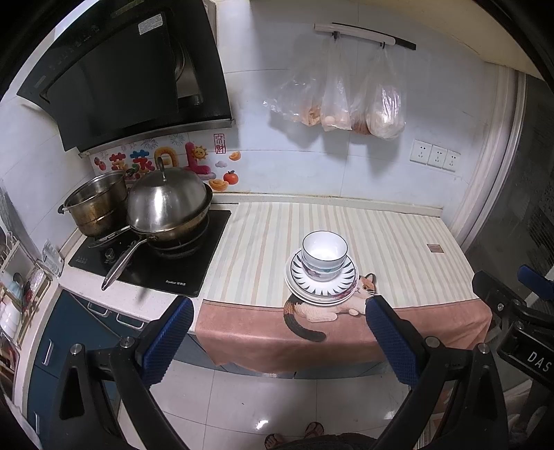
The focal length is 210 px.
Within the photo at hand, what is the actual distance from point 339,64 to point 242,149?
0.448 m

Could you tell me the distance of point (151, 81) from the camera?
36.0 cm

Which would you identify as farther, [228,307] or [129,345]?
[228,307]

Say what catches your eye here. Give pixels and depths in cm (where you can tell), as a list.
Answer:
- lidded steel wok (166, 204): 52.7 cm
- black hob (152, 267): 59.6 cm
- steel pot (95, 206)

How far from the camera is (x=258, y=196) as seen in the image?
33.44 inches

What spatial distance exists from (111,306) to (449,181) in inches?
53.92

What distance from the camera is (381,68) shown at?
1.470 ft

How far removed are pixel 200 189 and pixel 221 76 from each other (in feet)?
1.137

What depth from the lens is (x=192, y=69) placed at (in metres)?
0.413

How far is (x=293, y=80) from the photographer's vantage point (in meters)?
0.485

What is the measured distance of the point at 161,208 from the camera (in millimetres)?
521

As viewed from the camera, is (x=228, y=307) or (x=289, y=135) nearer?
(x=228, y=307)

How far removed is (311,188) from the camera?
820 millimetres

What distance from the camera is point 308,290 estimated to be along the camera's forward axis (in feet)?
1.734

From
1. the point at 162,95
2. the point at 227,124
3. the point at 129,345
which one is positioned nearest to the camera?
the point at 129,345

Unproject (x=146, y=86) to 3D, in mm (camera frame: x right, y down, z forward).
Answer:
(-340, -380, 368)

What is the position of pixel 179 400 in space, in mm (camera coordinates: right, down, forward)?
(-554, 923, 822)

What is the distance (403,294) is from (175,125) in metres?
0.889
